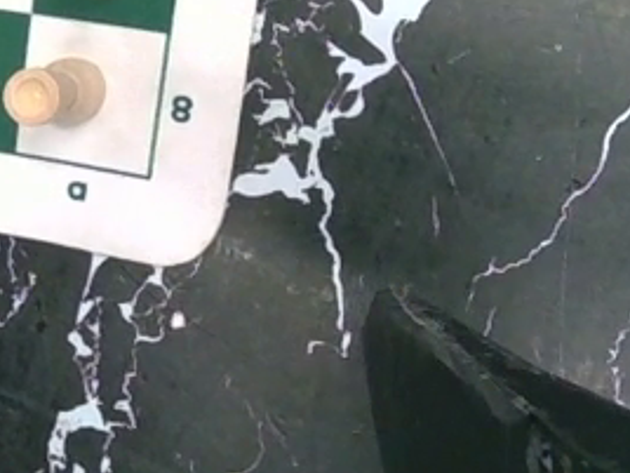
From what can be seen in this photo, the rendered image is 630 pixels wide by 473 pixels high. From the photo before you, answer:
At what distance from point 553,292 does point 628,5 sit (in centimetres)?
6.8

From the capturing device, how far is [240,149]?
255 mm

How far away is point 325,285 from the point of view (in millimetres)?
260

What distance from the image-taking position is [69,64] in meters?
0.25

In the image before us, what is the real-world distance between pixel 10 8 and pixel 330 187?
0.09m

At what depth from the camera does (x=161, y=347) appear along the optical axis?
0.27m

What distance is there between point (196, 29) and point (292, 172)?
4.3 centimetres

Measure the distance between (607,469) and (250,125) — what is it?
17.8 cm

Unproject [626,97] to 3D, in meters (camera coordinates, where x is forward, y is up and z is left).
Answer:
(0.244, 0.032, -0.068)

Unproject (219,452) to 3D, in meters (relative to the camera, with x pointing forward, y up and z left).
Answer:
(0.272, -0.057, 0.026)

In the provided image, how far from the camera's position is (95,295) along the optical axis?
26.7 centimetres

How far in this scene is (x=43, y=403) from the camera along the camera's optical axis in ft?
0.90

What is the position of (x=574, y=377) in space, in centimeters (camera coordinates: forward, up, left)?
(25.9, -3.3, -6.0)

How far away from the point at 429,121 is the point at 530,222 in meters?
0.03

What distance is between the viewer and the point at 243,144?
255 millimetres

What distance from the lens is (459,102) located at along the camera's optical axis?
0.25 meters

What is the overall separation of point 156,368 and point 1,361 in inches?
1.75

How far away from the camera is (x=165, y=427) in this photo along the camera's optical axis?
27.2 centimetres
